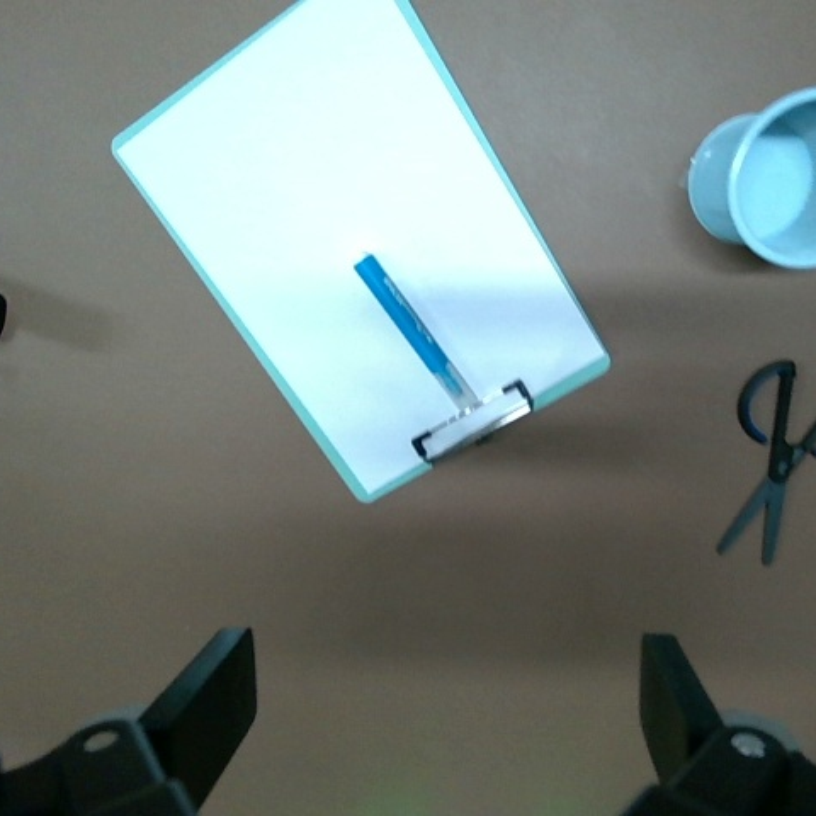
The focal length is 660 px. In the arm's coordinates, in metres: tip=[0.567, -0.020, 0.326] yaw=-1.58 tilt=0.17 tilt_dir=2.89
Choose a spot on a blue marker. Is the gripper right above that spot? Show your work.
Blue marker: pixel (374, 276)
Where the gripper would land: (495, 370)
Gap right in the picture ≈ -0.082 m
Gap up in the picture ≈ 0.068 m
Picture right, in the arm's axes = (cos(yaw), sin(yaw)) = (cos(-1.58), sin(-1.58)) = (-0.009, -1.000)
Picture up, in the arm's axes = (-sin(yaw), cos(yaw)) = (1.000, -0.009)
Move = gap right × picture right + gap up × picture up = -0.082 × (-0.009, -1.000) + 0.068 × (1.000, -0.009) = (0.069, 0.081) m
New position = tip + move = (0.567, -0.020) + (0.069, 0.081) = (0.636, 0.061) m
Distance to move = √(0.069² + 0.081²) = 0.106 m
Lined up (within 0.02 m)? 0.106 ≥ 0.02, so no
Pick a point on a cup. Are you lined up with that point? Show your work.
Cup: pixel (796, 179)
Where the gripper would land: (495, 370)
Gap right in the picture ≈ 0.198 m
Gap up in the picture ≈ 0.130 m
Picture right, in the arm's axes = (cos(yaw), sin(yaw)) = (cos(-1.58), sin(-1.58)) = (-0.009, -1.000)
Picture up, in the arm's axes = (-sin(yaw), cos(yaw)) = (1.000, -0.009)
Move = gap right × picture right + gap up × picture up = 0.198 × (-0.009, -1.000) + 0.130 × (1.000, -0.009) = (0.128, -0.199) m
New position = tip + move = (0.567, -0.020) + (0.128, -0.199) = (0.695, -0.219) m
Distance to move = √(0.128² + (-0.199)²) = 0.237 m
Lined up (within 0.02 m)? 0.237 ≥ 0.02, so no
